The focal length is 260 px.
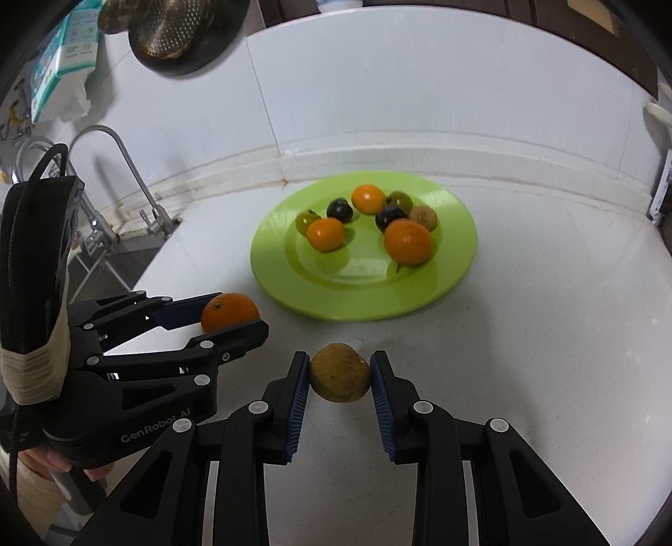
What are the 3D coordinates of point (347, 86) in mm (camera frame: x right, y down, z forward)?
(10, -259, 257)

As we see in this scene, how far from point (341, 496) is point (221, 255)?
0.892 ft

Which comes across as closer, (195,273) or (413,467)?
(413,467)

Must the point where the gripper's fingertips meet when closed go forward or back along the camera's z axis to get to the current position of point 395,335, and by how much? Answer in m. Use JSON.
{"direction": "forward", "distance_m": 0.053}

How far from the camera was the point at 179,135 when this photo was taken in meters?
0.330

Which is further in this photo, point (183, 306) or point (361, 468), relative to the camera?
point (183, 306)

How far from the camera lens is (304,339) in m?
0.193

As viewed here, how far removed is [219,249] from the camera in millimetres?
293

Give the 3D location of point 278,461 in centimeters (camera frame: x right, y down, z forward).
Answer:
(-1.9, 5.2, 6.5)

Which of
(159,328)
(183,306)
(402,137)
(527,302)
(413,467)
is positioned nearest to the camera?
(413,467)

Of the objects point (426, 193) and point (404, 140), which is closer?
point (426, 193)

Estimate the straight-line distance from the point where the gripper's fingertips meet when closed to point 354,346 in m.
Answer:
0.054

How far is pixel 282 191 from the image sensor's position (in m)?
0.359

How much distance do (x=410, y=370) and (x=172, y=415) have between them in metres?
0.142

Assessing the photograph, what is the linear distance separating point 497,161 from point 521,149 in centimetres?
4.7

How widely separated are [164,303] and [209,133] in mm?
338

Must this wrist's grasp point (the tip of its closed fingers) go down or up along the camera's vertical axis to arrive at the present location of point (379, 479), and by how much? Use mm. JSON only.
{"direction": "down", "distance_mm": 75}

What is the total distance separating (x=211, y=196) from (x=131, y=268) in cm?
20.0

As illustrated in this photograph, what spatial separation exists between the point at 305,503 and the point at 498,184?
404 mm

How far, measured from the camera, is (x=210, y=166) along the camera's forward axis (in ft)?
1.243

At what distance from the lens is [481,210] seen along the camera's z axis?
10.14 inches

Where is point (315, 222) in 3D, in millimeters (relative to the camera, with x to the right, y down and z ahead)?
(-22, -61, 232)

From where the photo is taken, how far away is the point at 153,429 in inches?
2.52

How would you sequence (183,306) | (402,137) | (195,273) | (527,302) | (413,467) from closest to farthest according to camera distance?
(413,467)
(183,306)
(527,302)
(195,273)
(402,137)

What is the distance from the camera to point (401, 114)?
0.276 meters

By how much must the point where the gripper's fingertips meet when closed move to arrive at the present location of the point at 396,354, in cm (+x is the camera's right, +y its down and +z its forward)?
(3.8, 0.9, 4.3)

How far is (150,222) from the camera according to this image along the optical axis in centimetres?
34.8
